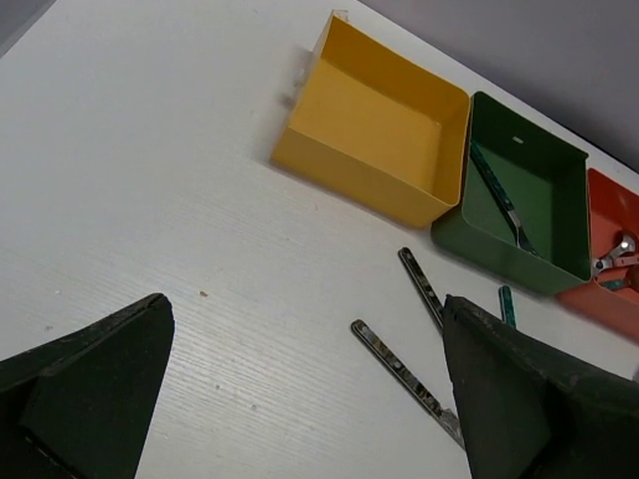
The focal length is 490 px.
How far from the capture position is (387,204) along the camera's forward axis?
0.526 metres

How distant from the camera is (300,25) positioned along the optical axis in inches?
24.50

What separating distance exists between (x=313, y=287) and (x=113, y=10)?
0.361 m

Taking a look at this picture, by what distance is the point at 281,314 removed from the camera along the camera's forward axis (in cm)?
44.3

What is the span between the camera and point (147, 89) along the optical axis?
1.609ft

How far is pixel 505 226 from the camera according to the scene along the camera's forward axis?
611 millimetres

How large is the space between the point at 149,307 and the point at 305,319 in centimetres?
32.5

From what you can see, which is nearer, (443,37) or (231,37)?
(231,37)

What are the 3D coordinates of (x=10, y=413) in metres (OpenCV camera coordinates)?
(-0.048, 0.027, 0.074)

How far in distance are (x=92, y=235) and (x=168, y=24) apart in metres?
0.268

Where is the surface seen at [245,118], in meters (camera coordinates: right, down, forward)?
(-0.079, -0.129, 0.522)

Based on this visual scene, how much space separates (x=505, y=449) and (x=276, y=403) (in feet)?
1.096

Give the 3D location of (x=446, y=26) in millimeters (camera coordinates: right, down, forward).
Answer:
(185, -310, 712)

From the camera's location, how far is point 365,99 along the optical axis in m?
0.608

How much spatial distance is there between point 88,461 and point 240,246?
1.187 ft

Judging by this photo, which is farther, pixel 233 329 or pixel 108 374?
pixel 233 329

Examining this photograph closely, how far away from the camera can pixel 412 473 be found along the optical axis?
0.426 meters

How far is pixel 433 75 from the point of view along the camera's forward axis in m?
0.593

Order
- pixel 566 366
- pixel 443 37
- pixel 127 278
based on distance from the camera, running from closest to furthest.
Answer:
pixel 566 366 < pixel 127 278 < pixel 443 37

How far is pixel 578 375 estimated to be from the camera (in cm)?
8.2

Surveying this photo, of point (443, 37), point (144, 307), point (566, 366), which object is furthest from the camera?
point (443, 37)

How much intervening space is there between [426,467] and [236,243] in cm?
26.8

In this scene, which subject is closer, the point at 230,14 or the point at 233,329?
the point at 233,329
